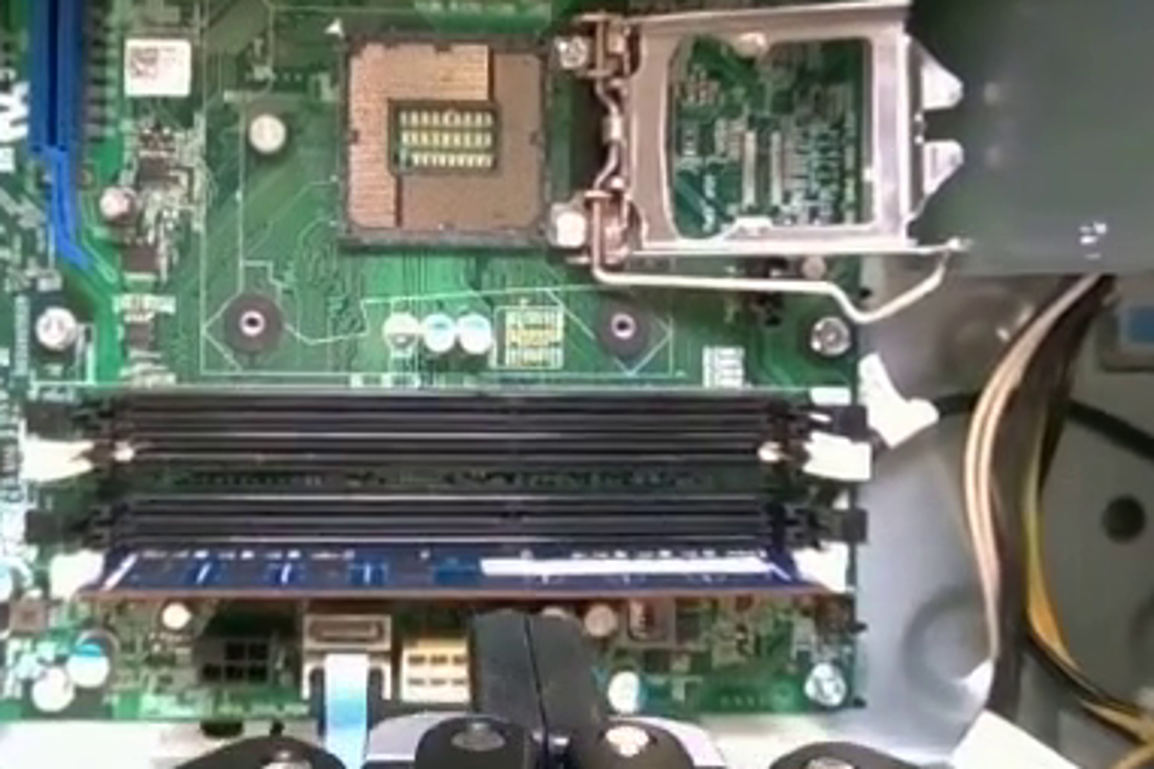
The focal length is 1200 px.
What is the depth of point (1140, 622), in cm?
26.1
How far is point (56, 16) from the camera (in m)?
0.23
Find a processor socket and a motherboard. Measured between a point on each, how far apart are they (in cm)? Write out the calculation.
Processor socket: at (458, 134), depth: about 24.1 cm
Motherboard: at (289, 252), depth: about 24.0 cm
Gap across the image: about 4.1 cm
Depth gap = 24.1 - 24.0 = 0.1 cm
Straight-line distance = sqrt(gap across the image^2 + depth gap^2) = sqrt(4.1^2 + 0.1^2) = 4.1 cm
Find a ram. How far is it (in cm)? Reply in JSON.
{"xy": [458, 570], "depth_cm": 22.3}
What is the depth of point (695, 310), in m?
0.24
